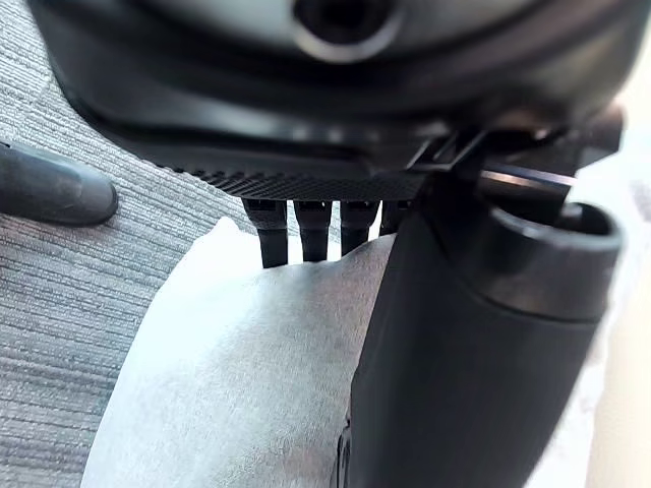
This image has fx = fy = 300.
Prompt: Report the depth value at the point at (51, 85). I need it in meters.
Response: Its depth is about 0.309 meters.

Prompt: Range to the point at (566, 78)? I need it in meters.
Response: Close to 0.043 meters.

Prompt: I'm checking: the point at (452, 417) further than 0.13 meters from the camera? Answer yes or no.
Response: no

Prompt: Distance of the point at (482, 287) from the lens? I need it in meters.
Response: 0.048 meters or so.

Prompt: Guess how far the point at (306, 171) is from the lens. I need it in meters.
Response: That's 0.062 meters.

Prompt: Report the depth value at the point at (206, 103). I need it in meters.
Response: 0.047 meters.

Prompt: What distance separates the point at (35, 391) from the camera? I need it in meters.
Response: It's about 0.273 meters away.

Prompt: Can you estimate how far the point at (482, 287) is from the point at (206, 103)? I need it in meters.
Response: 0.052 meters

